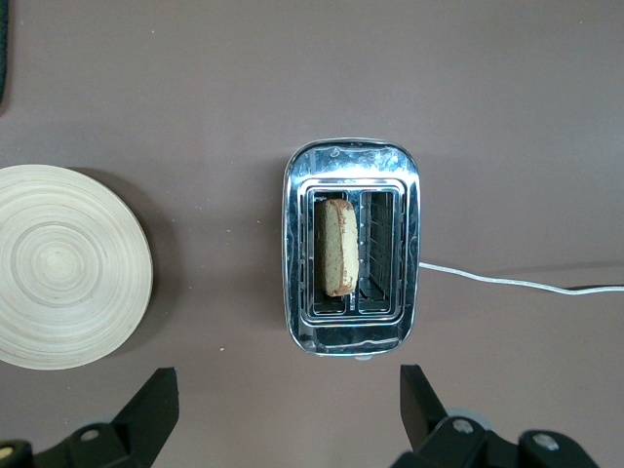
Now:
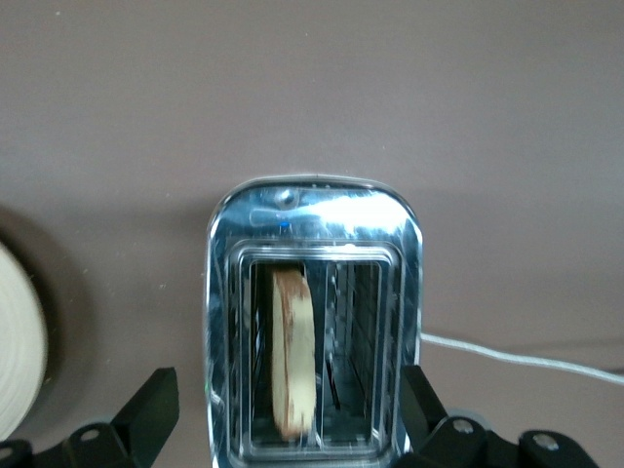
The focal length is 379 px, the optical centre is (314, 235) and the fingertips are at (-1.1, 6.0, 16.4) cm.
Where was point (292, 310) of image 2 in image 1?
[344, 215]
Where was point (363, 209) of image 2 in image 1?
[382, 158]
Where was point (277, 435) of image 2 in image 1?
[329, 307]
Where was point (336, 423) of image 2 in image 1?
[366, 303]
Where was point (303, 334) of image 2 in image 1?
[351, 229]
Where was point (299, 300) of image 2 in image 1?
[347, 210]
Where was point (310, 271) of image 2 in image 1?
[350, 197]
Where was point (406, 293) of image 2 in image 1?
[410, 212]
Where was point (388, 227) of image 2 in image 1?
[398, 169]
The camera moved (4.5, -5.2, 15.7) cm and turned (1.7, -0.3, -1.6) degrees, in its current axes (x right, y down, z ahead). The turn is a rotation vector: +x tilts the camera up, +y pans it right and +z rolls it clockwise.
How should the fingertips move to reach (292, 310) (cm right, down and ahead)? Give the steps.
Same point in image 1: (344, 215)
Lens distortion: small
With the camera's turn undone = (344, 215) rotated by (-1.7, 0.3, 1.6) degrees = (346, 227)
Shift in y = 227 - 310 = -83 px
Pixels from centre = 227 - 235 = -8 px
Depth = (focal length × move down - pixels from centre × move ahead) / shift = (379 × (-5.2) - (-8) × 15.7) / (-83) = (-1970.8 - (-125.6)) / (-83) = -1845.2 / (-83) = 22.2 cm
Right of the camera = (x - centre x) × depth / focal length = (292 - 314) × 22.2 / 379 = -1.3 cm
Down from the camera = (y - centre y) × depth / focal length = (310 - 235) × 22.2 / 379 = 4.4 cm
Offset = (right, down, depth) - fingertips = (-1.3, 4.4, 22.2) - (-1.1, 6.0, 16.4) = (-0.2, -1.6, 5.8) cm
Between the fingers? no
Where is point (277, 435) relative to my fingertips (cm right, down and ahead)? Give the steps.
Same point in image 1: (329, 307)
Lens distortion: small
With the camera's turn undone = (329, 307) rotated by (-1.7, 0.3, 1.6) degrees = (329, 319)
Shift in y = 319 - 435 = -116 px
Pixels from centre = 319 - 235 = 84 px
Depth = (focal length × move down - pixels from centre × move ahead) / shift = (379 × (-5.2) - 84 × 15.7) / (-116) = (-1970.8 - 1318.8) / (-116) = -3289.6 / (-116) = 28.4 cm
Right of the camera = (x - centre x) × depth / focal length = (277 - 314) × 28.4 / 379 = -2.8 cm
Down from the camera = (y - centre y) × depth / focal length = (435 - 235) × 28.4 / 379 = 15.0 cm
Offset = (right, down, depth) - fingertips = (-2.8, 15.0, 28.4) - (-1.1, 6.0, 16.4) = (-1.7, 9.0, 12.0) cm
Between the fingers? no
